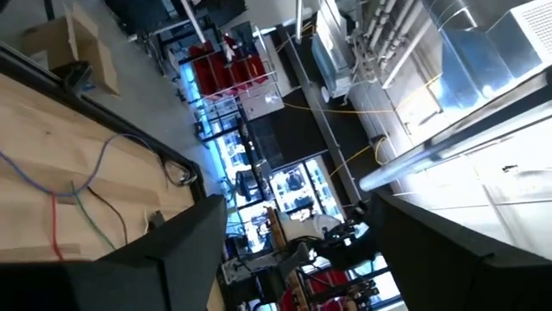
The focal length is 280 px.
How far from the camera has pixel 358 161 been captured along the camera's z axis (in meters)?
4.878

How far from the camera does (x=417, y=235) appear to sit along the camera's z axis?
78 mm

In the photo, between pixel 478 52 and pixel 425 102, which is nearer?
pixel 478 52

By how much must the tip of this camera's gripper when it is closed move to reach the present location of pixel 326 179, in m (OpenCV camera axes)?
(0.819, 0.345, 4.676)

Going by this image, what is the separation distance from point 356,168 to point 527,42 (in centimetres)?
322.6

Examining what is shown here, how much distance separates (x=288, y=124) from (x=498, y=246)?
5.086 meters

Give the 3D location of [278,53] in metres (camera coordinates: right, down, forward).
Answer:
(0.004, -2.001, 5.383)

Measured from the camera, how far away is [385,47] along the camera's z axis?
3.723 metres

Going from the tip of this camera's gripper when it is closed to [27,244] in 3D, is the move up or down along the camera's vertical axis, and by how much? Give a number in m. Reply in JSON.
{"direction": "down", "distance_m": 0.058}

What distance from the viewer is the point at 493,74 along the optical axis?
2.054 m

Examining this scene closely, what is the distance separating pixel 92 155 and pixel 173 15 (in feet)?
12.276

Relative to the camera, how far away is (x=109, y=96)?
2.298m

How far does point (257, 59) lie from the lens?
488.5 centimetres

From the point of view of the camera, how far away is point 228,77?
15.803ft

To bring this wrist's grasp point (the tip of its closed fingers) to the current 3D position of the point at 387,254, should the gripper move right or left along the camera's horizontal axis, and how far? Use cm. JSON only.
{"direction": "right", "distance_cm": 2.7}

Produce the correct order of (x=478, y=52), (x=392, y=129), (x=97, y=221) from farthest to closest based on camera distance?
(x=392, y=129) → (x=478, y=52) → (x=97, y=221)

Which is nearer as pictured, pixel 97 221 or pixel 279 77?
pixel 97 221

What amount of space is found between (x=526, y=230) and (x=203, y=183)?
3.118m

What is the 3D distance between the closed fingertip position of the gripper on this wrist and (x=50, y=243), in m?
0.291

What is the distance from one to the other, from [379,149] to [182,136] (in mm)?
3257

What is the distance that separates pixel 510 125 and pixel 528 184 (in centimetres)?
103.9

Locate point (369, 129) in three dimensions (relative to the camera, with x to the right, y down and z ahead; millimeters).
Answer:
(1665, -522, 5073)

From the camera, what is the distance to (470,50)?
7.137ft

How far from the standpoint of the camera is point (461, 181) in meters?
3.190

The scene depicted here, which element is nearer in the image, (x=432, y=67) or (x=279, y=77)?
(x=432, y=67)

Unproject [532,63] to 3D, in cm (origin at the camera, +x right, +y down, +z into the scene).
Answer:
(161.8, -59.9, 175.9)

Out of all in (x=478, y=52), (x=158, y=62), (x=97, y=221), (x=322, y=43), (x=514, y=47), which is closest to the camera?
(x=97, y=221)
